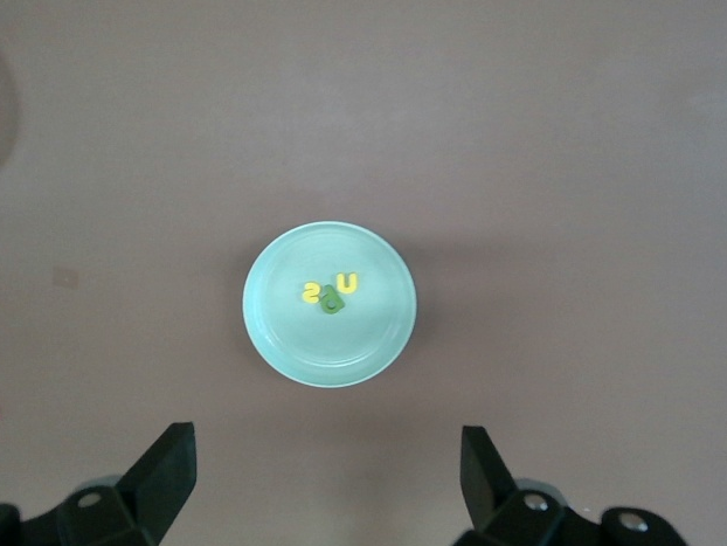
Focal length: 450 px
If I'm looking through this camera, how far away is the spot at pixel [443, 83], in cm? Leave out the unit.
49.8
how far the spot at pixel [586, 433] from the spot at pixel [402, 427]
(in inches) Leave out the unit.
9.4
